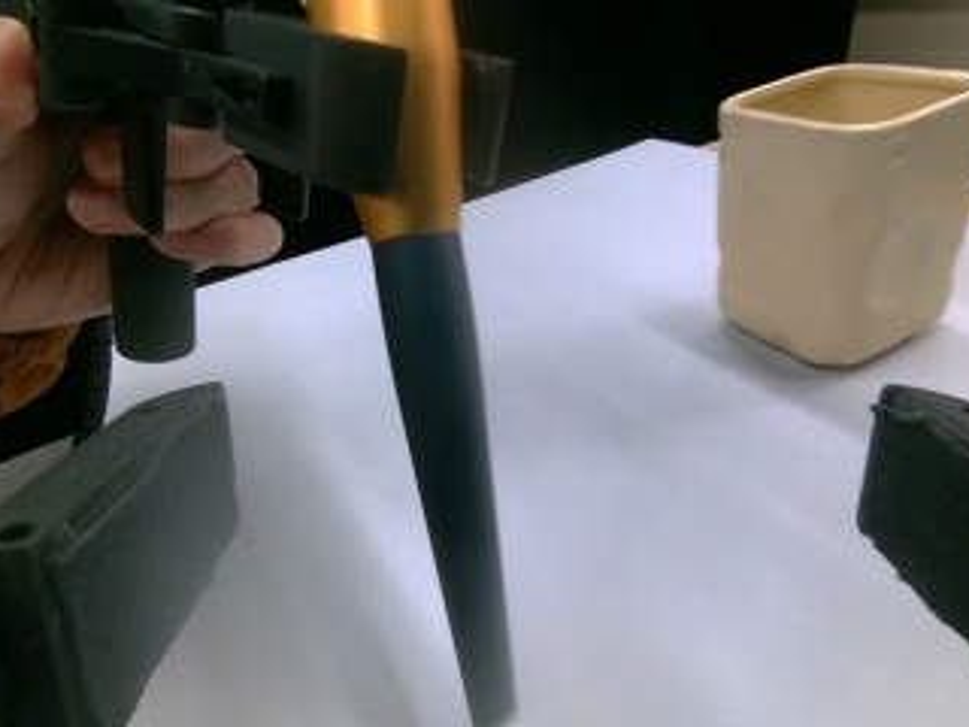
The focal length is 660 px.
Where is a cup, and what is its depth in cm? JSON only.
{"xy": [855, 140], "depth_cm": 23.0}
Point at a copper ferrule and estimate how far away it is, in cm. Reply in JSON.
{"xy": [419, 204], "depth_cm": 11.1}
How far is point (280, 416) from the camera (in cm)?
33.4
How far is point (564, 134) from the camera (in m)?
1.005
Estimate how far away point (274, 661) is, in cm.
21.4
